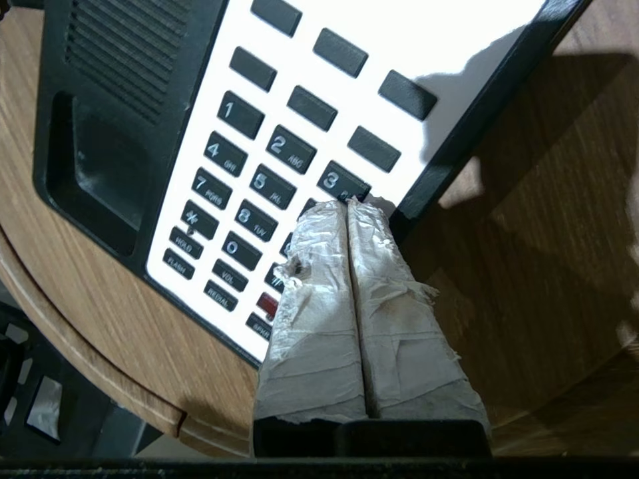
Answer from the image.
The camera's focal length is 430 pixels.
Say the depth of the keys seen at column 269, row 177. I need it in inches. It's 5.3 inches away.
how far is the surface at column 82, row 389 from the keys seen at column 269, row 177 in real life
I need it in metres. They're about 0.413 metres apart.
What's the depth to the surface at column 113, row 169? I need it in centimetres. Estimated at 18.1 centimetres.
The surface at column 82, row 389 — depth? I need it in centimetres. Its depth is about 43.3 centimetres.
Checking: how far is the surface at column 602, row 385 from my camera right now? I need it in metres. That's 0.158 metres.
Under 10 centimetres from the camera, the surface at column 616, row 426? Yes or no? No.
